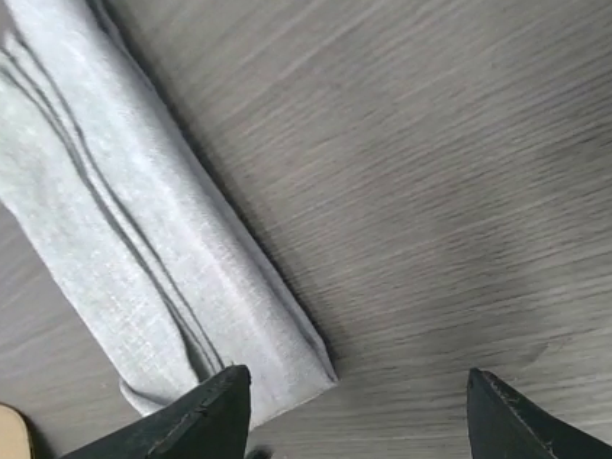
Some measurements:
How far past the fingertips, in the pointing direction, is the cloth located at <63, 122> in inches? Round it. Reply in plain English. 8 inches or so.
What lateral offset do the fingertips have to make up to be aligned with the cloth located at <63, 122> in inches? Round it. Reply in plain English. 7 inches left or so.
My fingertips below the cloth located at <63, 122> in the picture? Yes.
